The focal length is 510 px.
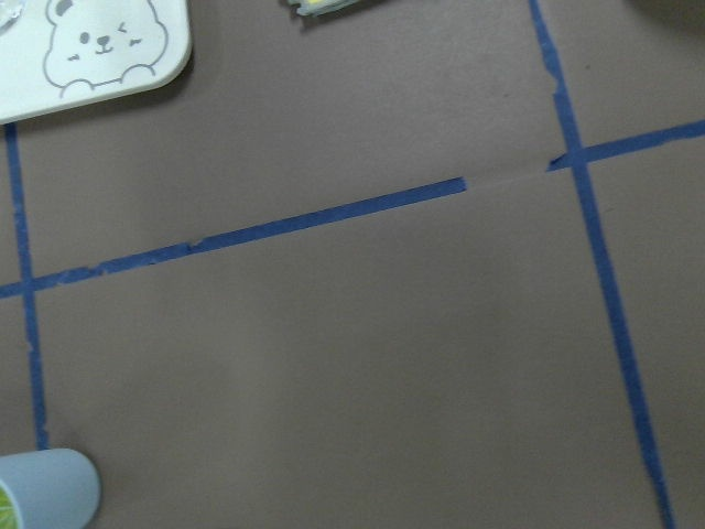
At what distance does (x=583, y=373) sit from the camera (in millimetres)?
313

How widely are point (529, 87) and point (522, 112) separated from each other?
18 mm

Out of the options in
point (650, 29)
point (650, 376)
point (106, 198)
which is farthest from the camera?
point (106, 198)

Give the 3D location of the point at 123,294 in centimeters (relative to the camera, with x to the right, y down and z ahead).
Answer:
(-16.4, 2.3, 36.3)

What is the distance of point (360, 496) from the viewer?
0.325 metres

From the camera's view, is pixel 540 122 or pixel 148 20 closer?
pixel 540 122

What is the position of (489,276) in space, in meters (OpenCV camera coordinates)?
(0.087, 0.008, 0.328)

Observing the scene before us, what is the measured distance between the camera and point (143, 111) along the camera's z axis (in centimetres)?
37.7

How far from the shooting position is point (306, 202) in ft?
1.150

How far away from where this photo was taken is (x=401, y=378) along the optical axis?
0.329 meters

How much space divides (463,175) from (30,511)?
322 millimetres

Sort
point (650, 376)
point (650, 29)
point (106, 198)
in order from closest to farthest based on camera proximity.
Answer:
point (650, 376) < point (650, 29) < point (106, 198)

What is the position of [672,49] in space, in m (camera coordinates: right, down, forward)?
(0.205, -0.137, 0.325)

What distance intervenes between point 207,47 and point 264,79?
0.052 metres

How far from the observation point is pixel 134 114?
0.377 m

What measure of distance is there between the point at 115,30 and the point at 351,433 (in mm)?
344

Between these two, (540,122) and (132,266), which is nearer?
(540,122)

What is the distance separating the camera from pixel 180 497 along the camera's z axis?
342 mm

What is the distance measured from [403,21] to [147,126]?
0.655 feet

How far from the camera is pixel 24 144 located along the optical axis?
0.388 meters

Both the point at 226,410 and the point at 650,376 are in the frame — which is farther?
the point at 226,410

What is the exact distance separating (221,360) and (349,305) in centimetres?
9.6

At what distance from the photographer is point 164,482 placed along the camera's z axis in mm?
344
